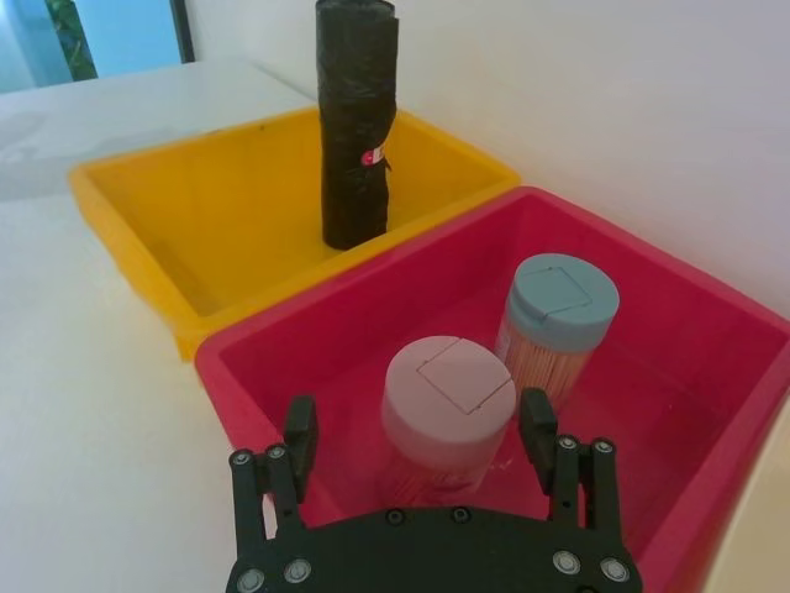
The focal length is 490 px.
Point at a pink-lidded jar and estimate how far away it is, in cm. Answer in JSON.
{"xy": [448, 402], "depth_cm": 17.1}
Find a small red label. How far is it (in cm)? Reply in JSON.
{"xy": [372, 157], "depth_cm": 30.2}
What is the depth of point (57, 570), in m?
0.198
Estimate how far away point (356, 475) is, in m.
0.232
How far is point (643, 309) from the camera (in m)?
0.279
